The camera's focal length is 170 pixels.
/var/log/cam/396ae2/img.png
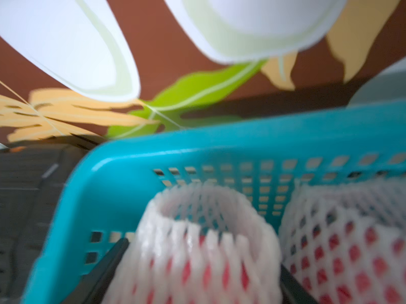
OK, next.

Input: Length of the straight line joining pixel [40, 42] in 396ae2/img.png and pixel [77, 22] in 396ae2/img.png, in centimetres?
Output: 3.5
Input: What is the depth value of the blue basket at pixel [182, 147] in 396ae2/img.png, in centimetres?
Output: 9.1
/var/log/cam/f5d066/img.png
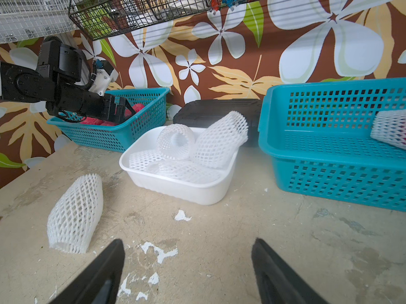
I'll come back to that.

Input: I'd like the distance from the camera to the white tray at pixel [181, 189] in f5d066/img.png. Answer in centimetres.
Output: 30.2
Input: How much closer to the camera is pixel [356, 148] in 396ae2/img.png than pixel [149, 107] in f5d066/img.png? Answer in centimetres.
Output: 37.8
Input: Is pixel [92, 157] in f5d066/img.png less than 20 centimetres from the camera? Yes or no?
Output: no
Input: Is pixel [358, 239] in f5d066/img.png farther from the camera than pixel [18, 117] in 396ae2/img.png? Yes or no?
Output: yes
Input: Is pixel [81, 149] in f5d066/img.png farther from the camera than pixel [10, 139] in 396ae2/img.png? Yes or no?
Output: yes
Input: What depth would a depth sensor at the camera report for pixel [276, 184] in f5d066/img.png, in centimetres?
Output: 32.4
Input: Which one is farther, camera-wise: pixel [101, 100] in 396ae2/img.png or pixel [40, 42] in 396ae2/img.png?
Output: pixel [101, 100] in 396ae2/img.png
